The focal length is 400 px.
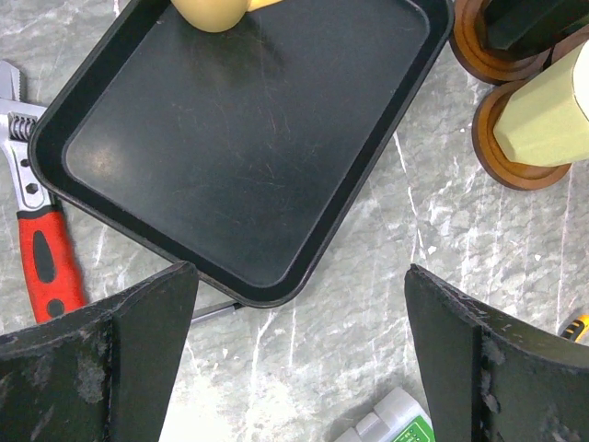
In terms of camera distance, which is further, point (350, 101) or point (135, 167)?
point (350, 101)

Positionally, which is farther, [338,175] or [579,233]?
[579,233]

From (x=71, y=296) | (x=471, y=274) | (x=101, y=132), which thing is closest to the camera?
(x=71, y=296)

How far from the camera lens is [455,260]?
367 mm

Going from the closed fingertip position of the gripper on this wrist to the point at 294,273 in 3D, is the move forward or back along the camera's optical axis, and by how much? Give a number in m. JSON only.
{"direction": "forward", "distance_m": 0.191}

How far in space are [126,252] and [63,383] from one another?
278mm

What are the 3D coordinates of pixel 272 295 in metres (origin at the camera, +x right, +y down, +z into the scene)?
(-0.017, 0.061, 0.331)

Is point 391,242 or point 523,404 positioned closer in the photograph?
point 523,404

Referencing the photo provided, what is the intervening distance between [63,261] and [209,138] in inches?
5.93

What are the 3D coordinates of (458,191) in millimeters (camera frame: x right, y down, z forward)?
(158, -29, 373)

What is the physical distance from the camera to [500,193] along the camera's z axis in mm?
378

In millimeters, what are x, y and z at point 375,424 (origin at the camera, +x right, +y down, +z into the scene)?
(67, 166, 319)

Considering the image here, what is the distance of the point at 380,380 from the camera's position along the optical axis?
348 millimetres

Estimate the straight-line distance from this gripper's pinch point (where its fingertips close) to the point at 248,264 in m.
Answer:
0.198

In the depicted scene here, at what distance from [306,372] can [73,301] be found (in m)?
0.195

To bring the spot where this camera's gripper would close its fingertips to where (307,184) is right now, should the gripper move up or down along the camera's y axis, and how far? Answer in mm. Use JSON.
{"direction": "up", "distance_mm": 51}

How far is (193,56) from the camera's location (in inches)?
13.94

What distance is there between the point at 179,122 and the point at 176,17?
0.095 meters

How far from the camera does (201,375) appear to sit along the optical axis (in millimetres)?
331

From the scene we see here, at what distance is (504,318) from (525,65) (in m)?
0.383

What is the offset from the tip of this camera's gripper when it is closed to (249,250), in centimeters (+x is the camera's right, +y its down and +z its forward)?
(-4.0, 0.7, 19.4)

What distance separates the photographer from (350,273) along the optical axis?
354mm

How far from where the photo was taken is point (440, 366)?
10.6 cm

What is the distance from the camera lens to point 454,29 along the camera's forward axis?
37.8 centimetres

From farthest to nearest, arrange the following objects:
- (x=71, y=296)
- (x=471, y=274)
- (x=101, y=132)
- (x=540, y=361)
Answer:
1. (x=471, y=274)
2. (x=101, y=132)
3. (x=71, y=296)
4. (x=540, y=361)

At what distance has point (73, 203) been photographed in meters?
0.308
